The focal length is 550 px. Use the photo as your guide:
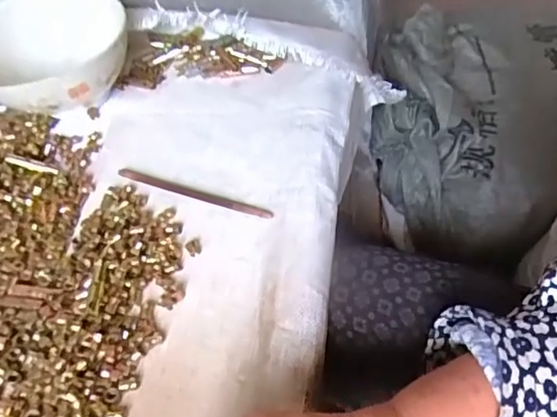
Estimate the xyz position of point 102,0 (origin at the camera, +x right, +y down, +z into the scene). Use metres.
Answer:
(-0.159, -0.195, 0.545)

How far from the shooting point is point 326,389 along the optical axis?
0.474m

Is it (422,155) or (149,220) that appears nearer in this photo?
(149,220)

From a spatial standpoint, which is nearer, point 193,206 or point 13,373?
point 13,373

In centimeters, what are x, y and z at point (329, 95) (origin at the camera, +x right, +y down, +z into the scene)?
(5.0, -10.8, 51.9)

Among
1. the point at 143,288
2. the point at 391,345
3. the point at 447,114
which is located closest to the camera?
the point at 391,345

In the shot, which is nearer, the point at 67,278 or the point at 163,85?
the point at 67,278

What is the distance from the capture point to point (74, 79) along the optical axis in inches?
20.34

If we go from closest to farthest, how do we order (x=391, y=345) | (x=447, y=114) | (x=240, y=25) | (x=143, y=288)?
(x=391, y=345), (x=143, y=288), (x=240, y=25), (x=447, y=114)

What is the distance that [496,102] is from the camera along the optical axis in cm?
78.0

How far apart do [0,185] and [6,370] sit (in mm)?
169

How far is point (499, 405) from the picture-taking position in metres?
0.290

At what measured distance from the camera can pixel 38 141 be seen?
21.80 inches

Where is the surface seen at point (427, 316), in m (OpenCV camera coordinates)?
(0.109, 0.079, 0.389)

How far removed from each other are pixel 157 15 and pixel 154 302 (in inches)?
11.13

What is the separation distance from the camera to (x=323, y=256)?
1.382ft

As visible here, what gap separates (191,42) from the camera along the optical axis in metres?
0.608

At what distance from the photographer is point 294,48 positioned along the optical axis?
54.2 cm

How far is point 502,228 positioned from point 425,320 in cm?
38.2

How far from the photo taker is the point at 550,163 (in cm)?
71.8

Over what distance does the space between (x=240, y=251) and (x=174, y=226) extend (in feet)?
0.219

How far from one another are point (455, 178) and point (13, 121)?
0.519 metres

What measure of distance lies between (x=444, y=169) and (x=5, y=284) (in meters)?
0.523
